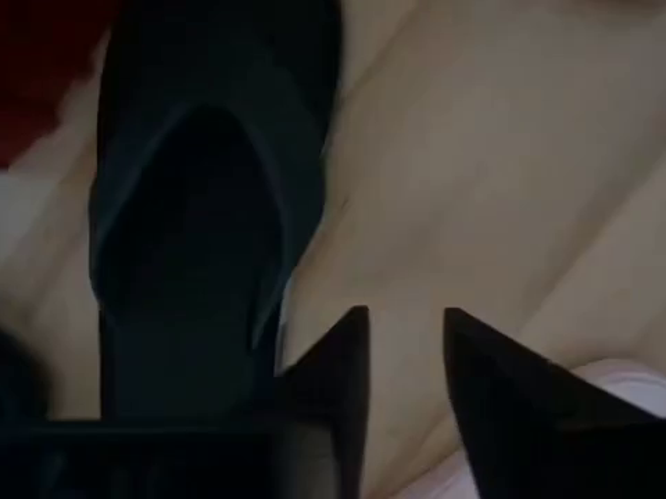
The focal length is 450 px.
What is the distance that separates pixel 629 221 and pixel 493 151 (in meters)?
0.073

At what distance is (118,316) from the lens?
198 mm

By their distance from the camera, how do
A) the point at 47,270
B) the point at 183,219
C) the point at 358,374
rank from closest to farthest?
the point at 358,374 < the point at 183,219 < the point at 47,270

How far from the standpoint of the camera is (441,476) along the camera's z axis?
22.2 cm

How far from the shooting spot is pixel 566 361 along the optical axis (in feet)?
0.694

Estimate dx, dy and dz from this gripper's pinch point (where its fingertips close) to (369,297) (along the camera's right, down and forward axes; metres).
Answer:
(0.000, 0.003, 0.111)

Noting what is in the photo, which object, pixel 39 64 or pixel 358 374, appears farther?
pixel 39 64

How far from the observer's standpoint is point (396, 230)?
0.703 feet

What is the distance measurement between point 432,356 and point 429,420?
0.033 metres

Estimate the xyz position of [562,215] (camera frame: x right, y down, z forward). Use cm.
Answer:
(10.9, -1.6, 20.5)

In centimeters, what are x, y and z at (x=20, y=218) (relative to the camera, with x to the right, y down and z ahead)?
(-15.4, -1.5, 23.3)

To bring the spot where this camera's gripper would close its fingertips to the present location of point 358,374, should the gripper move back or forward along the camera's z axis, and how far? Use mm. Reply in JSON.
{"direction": "back", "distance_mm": 33}

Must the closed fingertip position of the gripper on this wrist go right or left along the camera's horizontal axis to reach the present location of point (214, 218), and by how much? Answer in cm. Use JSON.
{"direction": "left", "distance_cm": 6.6}

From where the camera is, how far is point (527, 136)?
20.3 cm

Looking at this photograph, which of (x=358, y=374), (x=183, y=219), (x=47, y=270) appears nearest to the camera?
(x=358, y=374)

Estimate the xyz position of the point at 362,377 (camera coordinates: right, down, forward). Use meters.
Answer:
(0.006, 0.024, 0.084)

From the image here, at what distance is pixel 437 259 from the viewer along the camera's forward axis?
0.701ft

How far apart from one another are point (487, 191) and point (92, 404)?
22.7 cm

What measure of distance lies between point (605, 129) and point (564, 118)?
0.066 ft

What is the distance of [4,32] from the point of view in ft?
0.622

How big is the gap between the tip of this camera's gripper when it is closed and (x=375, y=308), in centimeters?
11.1

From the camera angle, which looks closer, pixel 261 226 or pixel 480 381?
pixel 480 381

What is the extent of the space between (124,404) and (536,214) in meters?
0.213

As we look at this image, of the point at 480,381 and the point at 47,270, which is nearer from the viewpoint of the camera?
the point at 480,381

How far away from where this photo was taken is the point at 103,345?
226mm

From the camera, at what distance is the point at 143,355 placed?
8.03 inches

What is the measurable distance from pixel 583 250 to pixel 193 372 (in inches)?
7.42
